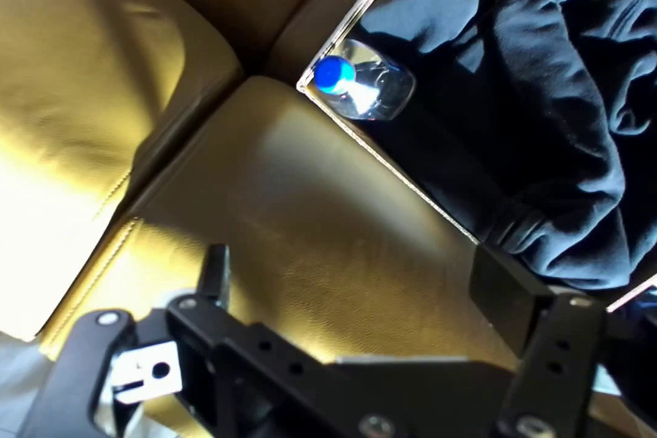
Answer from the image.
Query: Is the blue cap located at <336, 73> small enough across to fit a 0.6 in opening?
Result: No
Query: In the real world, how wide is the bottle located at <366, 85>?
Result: 2.7 in
